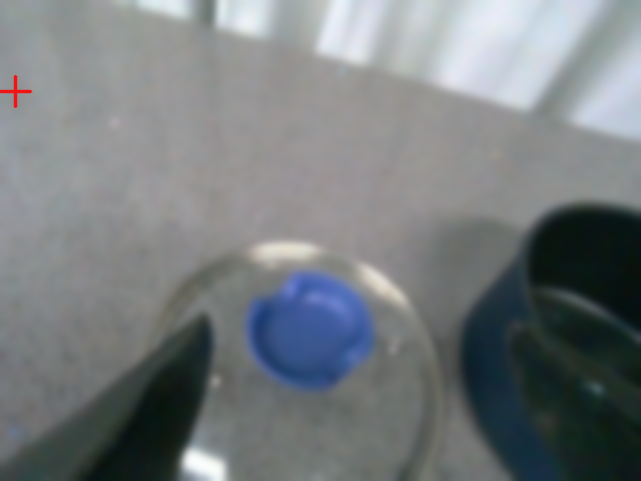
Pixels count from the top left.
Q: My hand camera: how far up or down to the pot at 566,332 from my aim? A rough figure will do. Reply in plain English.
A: In the gripper's frame, the pot at 566,332 sits relative to its pointing line, up or down, at 12 centimetres down.
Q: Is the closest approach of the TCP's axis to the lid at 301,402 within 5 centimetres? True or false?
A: False
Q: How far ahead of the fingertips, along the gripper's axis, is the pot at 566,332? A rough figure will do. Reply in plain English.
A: The forward distance from the fingertips along the gripper's pointing direction to the pot at 566,332 is 13 centimetres.
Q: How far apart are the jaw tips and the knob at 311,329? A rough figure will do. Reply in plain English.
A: The knob at 311,329 lies roughly 9 centimetres from the fingertips.
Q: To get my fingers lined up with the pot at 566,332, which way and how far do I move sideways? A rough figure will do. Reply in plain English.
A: The left-right offset of the pot at 566,332 with respect to the end effector is 16 centimetres right.
